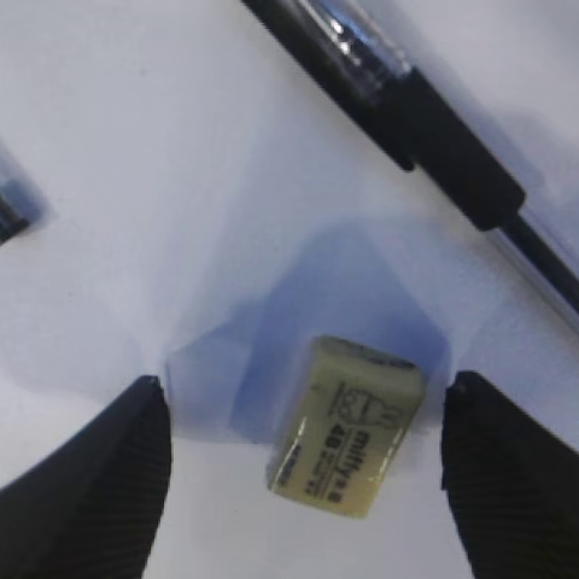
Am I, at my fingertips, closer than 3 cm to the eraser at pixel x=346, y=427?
Yes
